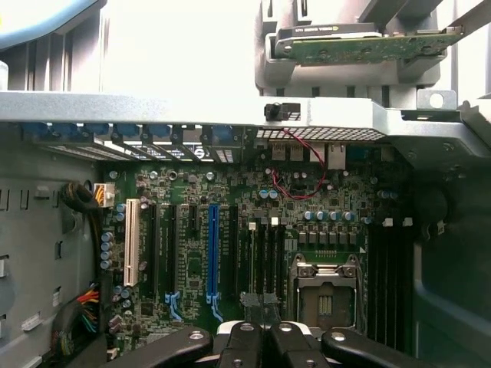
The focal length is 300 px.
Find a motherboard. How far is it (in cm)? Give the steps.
Pixel: (205, 241)
Opposite edges: (101, 259), (369, 240)
Apparent size = √((369 − 101)² + (259 − 240)²) = 269 px
Physical size ≈ 27.6 cm
Depth = focal length × physical size / apparent size = 300 × 27.6 / 269 = 30.8 cm
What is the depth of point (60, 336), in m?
0.240
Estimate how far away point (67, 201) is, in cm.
24.9
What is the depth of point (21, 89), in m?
0.333
